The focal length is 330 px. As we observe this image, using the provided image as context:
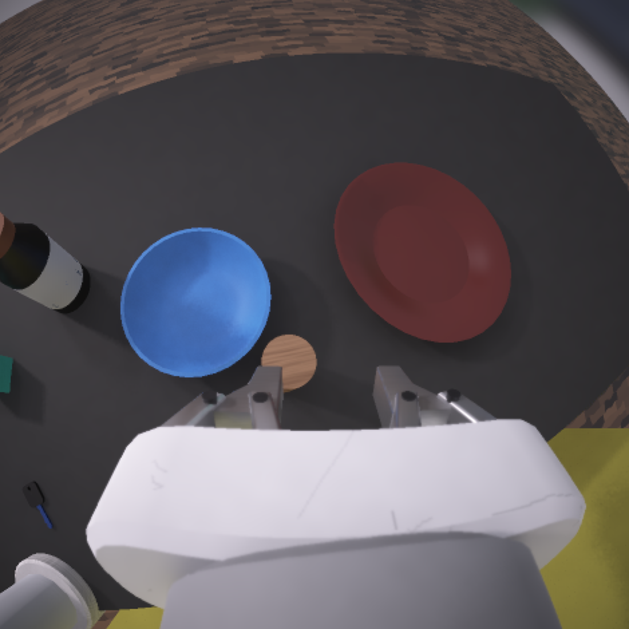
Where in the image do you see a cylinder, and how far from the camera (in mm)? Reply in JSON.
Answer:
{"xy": [291, 359], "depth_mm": 170}

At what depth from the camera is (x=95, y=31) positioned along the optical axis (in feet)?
4.082

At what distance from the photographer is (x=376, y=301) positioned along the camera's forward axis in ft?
0.824

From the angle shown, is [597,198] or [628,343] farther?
[597,198]

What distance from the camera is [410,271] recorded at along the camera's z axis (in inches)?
11.04

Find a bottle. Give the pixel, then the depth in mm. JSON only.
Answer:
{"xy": [32, 262], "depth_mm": 161}

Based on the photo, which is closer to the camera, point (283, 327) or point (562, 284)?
point (283, 327)

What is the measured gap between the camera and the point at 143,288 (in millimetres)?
233

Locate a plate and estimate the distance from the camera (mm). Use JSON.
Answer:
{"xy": [423, 252], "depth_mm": 288}

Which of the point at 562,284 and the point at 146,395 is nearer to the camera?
the point at 146,395

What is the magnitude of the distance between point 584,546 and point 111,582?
0.644 m

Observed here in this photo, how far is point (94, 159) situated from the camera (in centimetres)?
27.4

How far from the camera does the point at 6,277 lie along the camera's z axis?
0.151 metres

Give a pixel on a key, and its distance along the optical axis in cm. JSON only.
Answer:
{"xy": [36, 499], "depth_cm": 18.0}

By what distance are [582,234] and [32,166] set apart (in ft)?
2.368

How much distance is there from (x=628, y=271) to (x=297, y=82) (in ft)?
1.853

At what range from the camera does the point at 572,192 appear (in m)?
0.370

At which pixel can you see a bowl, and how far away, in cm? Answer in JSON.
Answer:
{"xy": [196, 303], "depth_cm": 24.7}

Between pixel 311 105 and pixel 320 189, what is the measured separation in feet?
0.420

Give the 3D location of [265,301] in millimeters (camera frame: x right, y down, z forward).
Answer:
(-35, -9, 232)

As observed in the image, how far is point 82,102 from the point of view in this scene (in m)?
1.055

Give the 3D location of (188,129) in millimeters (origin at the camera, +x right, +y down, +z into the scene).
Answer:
(-133, -201, 297)
